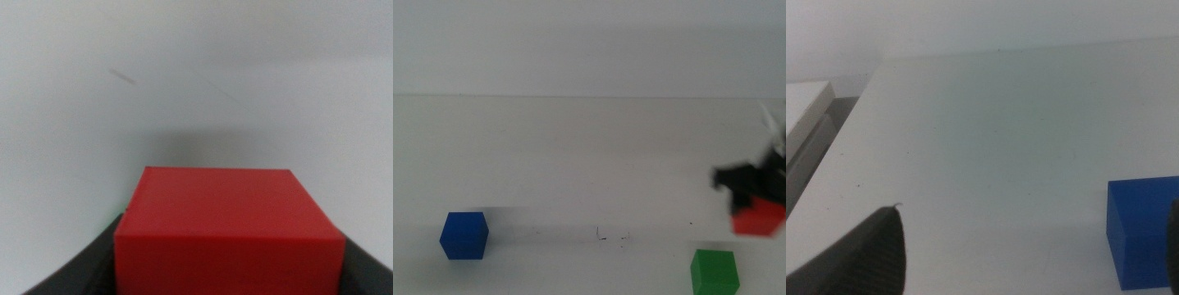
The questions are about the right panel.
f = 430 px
Straight-line range from the fingertips to the blue cube near column 1149, row 229: 6 in.
